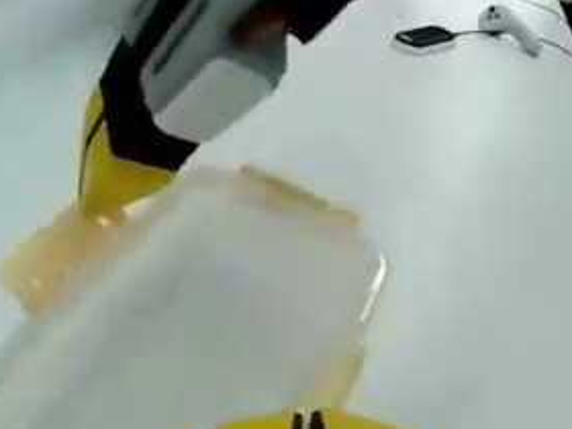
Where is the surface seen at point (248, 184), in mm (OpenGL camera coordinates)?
(-28, 21, -314)

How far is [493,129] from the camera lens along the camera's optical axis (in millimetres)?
407

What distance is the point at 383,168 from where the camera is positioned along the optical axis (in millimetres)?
341

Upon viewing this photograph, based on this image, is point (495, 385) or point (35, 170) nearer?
point (495, 385)

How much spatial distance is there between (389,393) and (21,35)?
2.144ft

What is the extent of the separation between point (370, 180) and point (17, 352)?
0.898 feet

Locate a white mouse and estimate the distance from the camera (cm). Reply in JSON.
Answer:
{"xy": [501, 15], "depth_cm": 62.8}

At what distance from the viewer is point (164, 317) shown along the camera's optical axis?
0.231 metres

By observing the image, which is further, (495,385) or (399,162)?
(399,162)

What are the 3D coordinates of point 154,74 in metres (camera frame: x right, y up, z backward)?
(-0.038, 0.040, -0.115)

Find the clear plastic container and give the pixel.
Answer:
[174, 348]

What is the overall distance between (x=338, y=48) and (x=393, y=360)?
411 millimetres

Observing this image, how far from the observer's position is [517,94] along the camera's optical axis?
1.575ft

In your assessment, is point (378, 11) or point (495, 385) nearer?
point (495, 385)

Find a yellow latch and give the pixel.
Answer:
[50, 256]

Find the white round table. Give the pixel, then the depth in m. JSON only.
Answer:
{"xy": [481, 215], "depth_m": 0.312}

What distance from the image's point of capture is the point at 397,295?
0.254 meters

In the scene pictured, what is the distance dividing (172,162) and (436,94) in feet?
1.283

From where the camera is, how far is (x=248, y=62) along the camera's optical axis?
0.100 metres

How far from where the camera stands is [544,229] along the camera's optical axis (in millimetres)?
306

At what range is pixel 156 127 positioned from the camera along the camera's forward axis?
0.408ft

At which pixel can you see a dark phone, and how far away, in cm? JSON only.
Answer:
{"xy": [425, 35], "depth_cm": 54.4}
